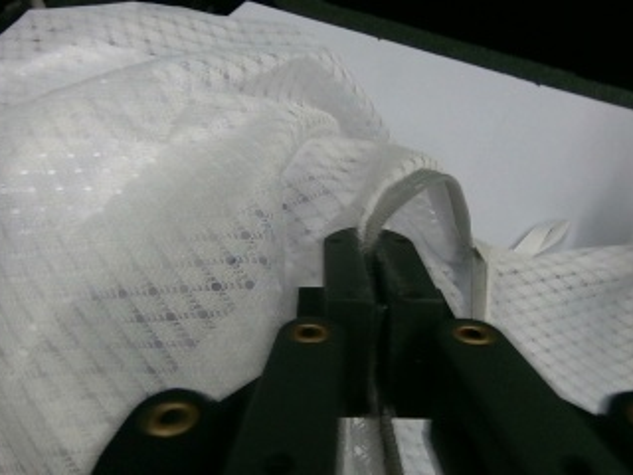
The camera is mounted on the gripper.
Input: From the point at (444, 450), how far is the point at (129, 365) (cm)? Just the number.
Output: 16
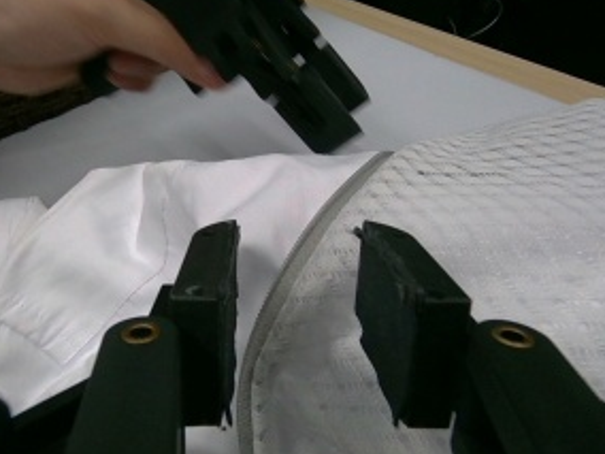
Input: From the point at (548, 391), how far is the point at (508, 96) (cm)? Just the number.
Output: 37
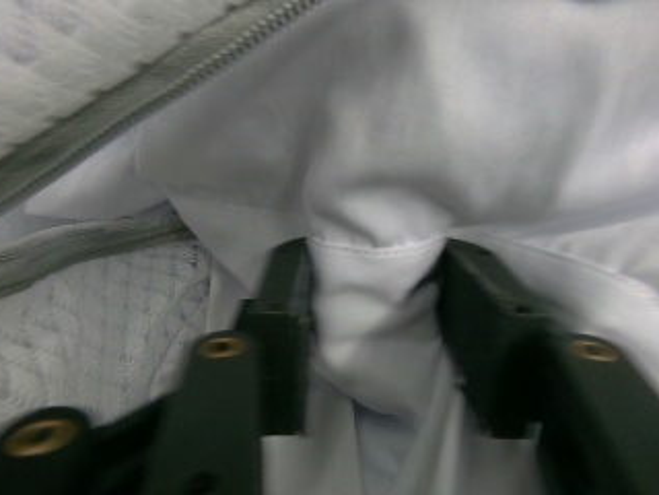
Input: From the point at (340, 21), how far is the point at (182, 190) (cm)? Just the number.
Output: 6
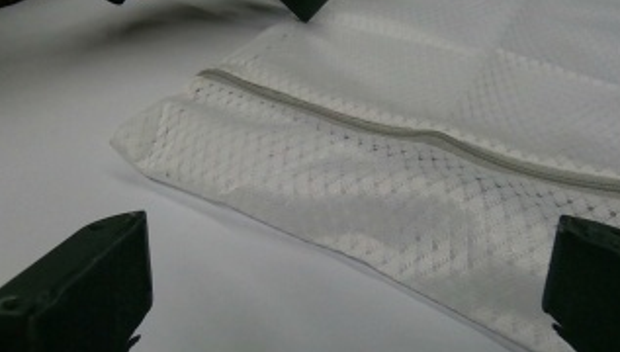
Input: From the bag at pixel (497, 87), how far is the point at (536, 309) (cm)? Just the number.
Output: 13
